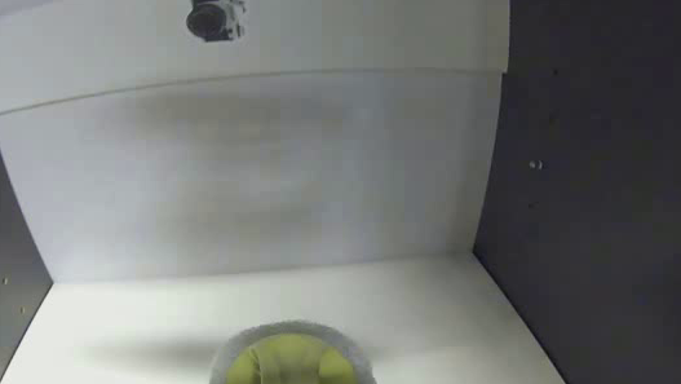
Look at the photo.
Q1. Which one is more in the foreground, the point at column 248, row 40 or the point at column 604, row 42?
A1. the point at column 604, row 42

Q2. From this vantage point, how far off is the point at column 443, row 155? Roughly is fine. Write numbers in words.
A2. twenty-eight centimetres

Q3. What's the distance to the point at column 472, row 56 from the camera position? Roughly is fine. Write numbers in words.
A3. twenty-five centimetres

Q4. How far apart are the point at column 0, row 260 and the point at column 443, row 155 in real space, point to point? Roughly is fine. Write numbers in words.
A4. thirty-one centimetres

Q5. What is the distance between the camera and the point at column 38, row 371? Roughly is fine. Write numbers in words.
A5. nineteen centimetres

Q6. what is distance between the point at column 604, row 42 and the point at column 38, row 371
Roughly is fine. Write numbers in words.
A6. thirty-eight centimetres

Q7. What is the distance between the camera and the point at column 157, row 344? Roughly is fine. Write numbers in words.
A7. twenty-three centimetres

